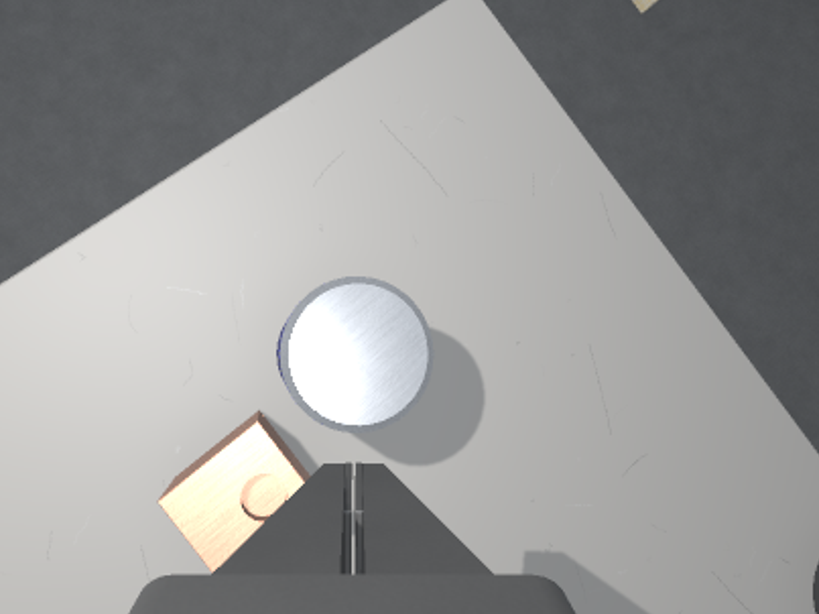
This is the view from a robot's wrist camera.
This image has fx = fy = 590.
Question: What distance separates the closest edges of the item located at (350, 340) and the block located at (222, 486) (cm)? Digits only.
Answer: 2

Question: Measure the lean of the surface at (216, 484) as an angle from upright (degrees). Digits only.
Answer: 90

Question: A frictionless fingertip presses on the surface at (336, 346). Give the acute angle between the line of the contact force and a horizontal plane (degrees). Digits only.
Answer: 90

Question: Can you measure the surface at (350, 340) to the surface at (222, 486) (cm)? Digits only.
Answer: 11

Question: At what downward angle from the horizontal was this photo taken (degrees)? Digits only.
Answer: 76

